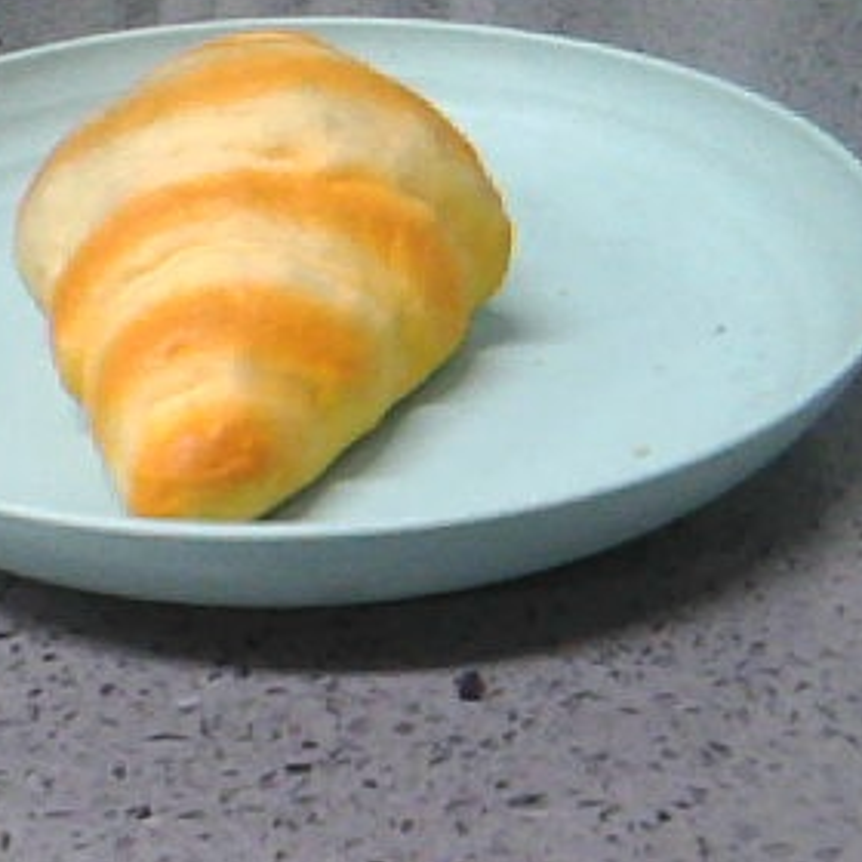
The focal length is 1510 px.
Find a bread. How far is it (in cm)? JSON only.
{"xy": [253, 253], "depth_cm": 22.9}
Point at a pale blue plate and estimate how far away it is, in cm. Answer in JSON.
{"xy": [684, 272], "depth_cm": 28.9}
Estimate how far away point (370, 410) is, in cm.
23.9
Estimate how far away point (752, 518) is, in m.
0.23
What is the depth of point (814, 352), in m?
0.25
